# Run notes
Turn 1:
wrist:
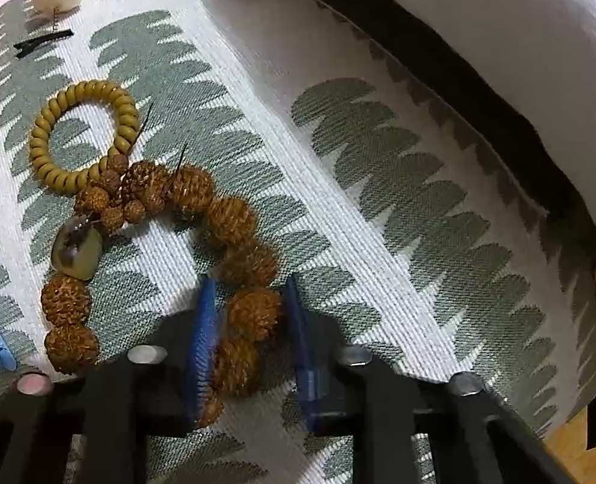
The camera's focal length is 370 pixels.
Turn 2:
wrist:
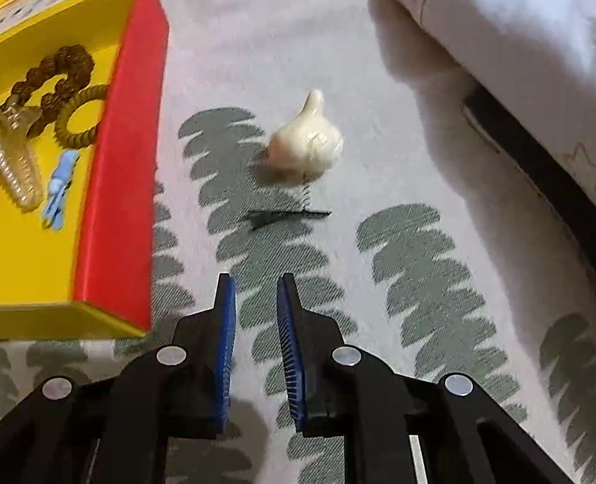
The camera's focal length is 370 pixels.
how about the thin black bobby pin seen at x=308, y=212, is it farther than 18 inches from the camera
no
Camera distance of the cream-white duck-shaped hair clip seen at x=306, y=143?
approximately 6.6 inches
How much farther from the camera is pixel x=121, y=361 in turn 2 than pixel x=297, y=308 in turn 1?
2.4 inches
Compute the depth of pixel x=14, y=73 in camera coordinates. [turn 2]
approximately 10.1 inches
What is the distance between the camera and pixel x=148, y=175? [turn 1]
approximately 4.9 inches
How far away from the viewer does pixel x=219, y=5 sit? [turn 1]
approximately 7.0 inches
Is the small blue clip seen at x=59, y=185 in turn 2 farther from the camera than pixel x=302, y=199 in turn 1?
yes
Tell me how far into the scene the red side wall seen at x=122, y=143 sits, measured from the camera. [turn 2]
approximately 6.3 inches
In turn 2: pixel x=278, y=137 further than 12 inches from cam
no
